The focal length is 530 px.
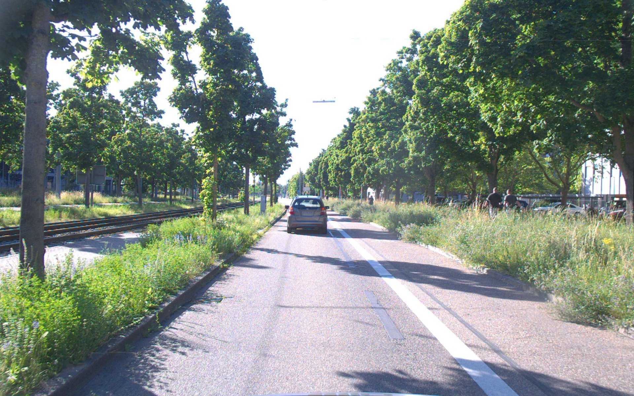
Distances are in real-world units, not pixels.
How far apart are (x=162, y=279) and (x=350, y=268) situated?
486cm

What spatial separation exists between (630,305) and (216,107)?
516 inches

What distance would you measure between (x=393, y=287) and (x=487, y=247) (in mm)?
3337

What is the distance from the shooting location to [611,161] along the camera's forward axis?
754 inches

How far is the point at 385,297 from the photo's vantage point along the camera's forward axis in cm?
824

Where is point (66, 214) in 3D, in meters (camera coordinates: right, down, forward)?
(-13.76, 1.03, 28.71)

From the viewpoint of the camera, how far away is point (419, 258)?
13.5m

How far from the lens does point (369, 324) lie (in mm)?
6472

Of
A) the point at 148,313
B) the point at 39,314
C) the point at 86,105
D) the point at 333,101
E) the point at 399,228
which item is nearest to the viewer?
the point at 39,314

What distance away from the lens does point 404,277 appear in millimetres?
10303

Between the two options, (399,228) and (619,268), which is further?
(399,228)

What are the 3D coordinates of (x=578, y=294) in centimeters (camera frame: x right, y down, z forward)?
(318, 118, 662)

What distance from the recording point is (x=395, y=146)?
39.3 meters

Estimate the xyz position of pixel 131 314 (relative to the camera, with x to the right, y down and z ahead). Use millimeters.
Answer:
(-2128, 1276, 5952)

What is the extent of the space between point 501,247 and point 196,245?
20.8 feet

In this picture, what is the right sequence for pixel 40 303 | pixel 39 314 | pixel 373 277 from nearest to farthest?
pixel 39 314 < pixel 40 303 < pixel 373 277

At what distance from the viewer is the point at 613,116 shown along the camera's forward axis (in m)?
18.5

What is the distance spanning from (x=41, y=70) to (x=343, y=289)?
5339mm

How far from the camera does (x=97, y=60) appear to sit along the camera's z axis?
341 inches

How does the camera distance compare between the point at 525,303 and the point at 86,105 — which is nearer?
the point at 525,303

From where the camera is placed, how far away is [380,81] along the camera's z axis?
41476 mm

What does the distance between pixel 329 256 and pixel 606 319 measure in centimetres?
781
